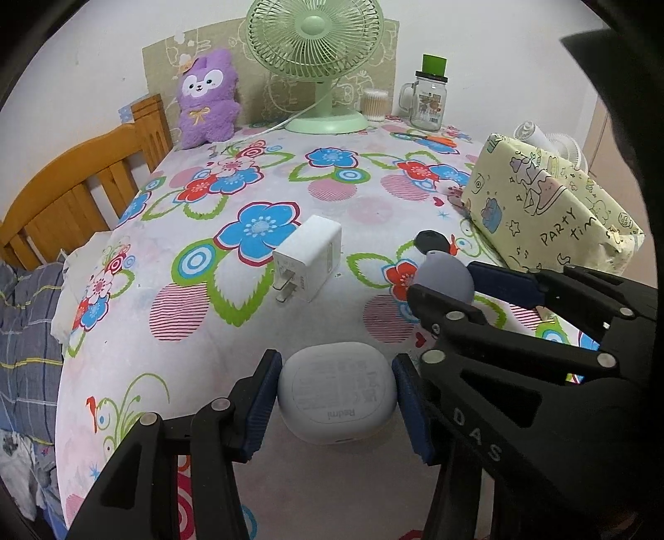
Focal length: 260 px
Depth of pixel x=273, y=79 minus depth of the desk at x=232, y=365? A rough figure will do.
27cm
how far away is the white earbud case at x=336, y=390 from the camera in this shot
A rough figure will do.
10cm
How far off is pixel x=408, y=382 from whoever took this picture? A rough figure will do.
9cm
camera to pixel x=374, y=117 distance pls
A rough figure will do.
48cm
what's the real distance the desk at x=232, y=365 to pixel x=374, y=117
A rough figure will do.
57cm
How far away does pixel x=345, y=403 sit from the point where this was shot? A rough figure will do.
10cm
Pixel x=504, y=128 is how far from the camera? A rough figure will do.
60cm
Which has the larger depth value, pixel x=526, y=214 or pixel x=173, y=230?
Pixel x=173, y=230
